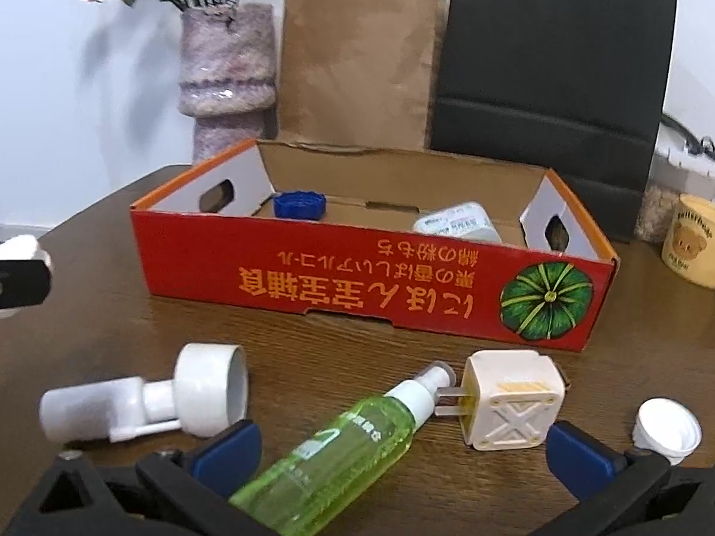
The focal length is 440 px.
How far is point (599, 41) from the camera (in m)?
0.371
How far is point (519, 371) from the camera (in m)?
0.203
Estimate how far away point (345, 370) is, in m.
0.255
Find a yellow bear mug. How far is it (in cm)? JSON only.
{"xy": [705, 241], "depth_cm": 38.7}
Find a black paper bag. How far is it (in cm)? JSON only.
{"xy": [557, 46], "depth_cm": 38.6}
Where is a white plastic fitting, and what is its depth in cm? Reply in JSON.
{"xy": [205, 396], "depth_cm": 17.7}
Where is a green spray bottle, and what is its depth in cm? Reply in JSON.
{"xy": [331, 468], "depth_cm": 16.2}
